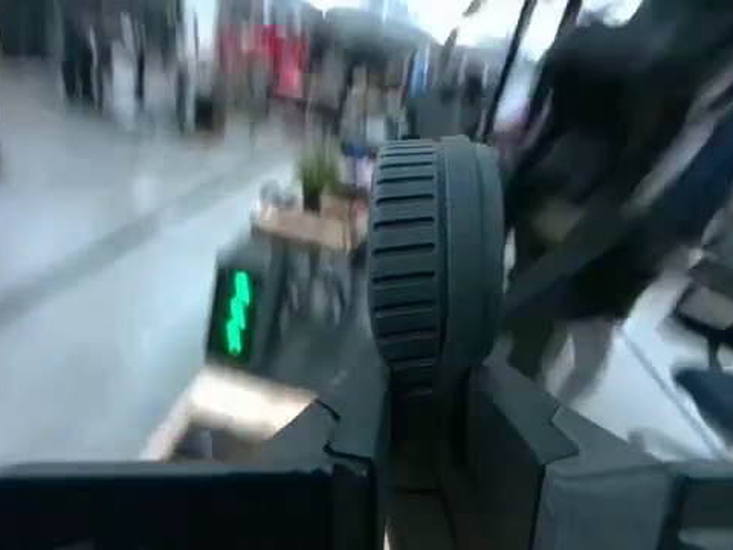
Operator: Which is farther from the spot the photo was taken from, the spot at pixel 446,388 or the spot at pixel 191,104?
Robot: The spot at pixel 191,104.
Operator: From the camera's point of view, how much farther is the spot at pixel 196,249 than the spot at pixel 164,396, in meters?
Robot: Around 1.32 m.
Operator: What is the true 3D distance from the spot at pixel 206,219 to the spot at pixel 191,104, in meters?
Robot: Around 1.82 m.
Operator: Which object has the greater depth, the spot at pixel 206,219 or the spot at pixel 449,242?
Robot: The spot at pixel 206,219.
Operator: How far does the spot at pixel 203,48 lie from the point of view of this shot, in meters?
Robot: Around 4.79 m.
